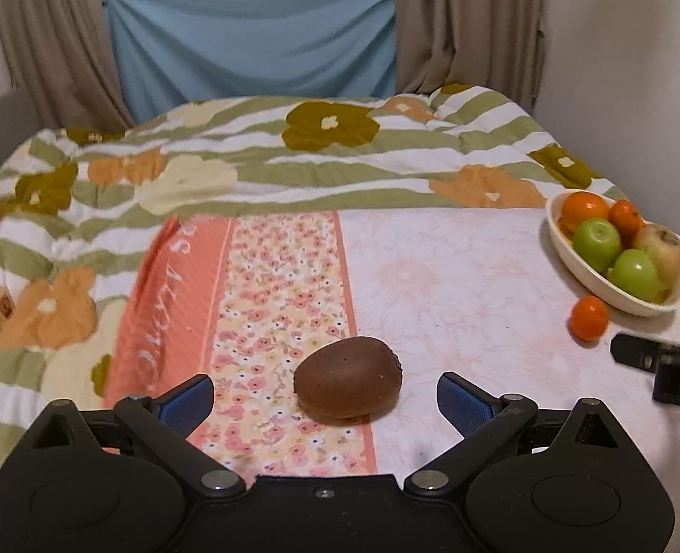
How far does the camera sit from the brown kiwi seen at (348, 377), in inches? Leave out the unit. 7.8
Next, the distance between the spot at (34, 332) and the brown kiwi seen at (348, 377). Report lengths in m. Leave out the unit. 0.602
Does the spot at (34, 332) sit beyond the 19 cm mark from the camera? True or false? True.
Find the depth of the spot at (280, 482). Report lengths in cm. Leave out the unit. 6.0
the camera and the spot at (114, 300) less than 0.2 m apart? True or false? False.
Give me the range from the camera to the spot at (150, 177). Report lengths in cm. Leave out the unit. 79.3
